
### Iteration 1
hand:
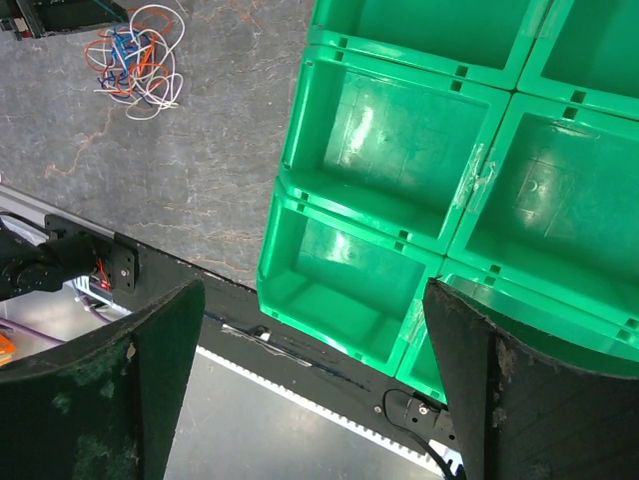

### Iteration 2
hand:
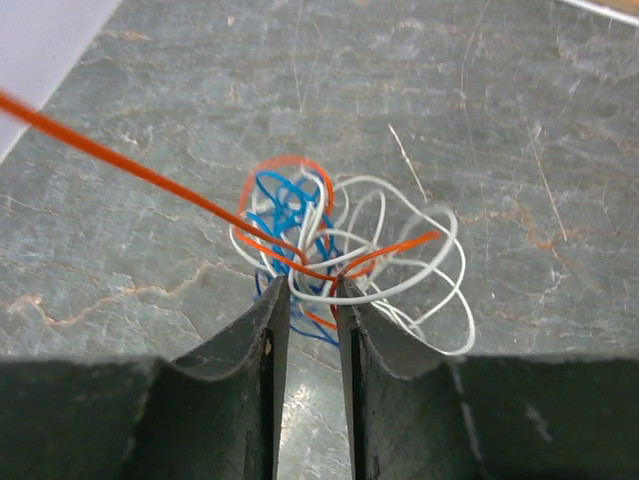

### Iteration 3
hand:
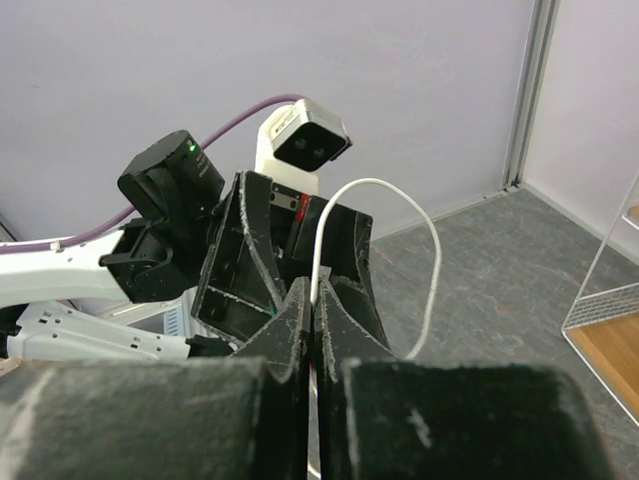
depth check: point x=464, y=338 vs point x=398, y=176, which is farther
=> Point x=398, y=176 is more distant.
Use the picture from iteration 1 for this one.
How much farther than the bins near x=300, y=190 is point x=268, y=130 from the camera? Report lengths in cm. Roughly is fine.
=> Roughly 9 cm.
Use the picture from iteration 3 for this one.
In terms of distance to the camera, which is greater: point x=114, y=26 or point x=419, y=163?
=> Point x=419, y=163 is farther.
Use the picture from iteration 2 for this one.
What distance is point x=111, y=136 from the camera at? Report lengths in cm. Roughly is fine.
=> That's 37 cm.
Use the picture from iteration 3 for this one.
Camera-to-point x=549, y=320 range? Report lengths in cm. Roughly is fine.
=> Close to 63 cm.
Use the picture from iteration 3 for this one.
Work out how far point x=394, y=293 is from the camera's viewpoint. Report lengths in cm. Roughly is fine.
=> 72 cm.
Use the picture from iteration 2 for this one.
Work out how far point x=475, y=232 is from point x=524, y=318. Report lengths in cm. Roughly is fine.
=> I get 6 cm.
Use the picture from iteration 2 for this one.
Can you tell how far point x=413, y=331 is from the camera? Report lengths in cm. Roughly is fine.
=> I'd say 25 cm.
